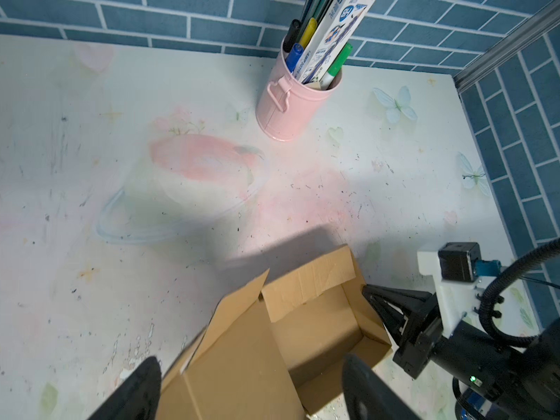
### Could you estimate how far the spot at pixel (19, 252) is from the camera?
about 24.9cm

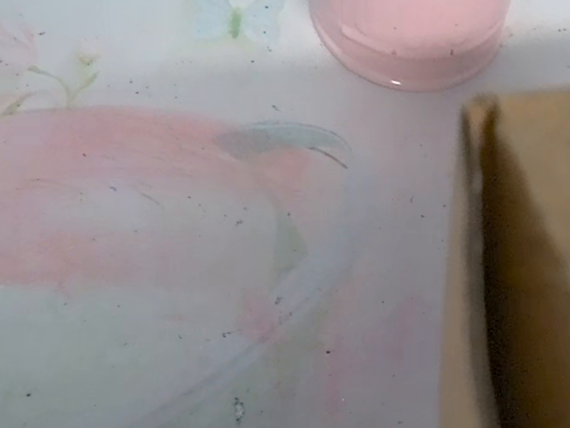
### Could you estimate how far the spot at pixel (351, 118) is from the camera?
about 27.5cm

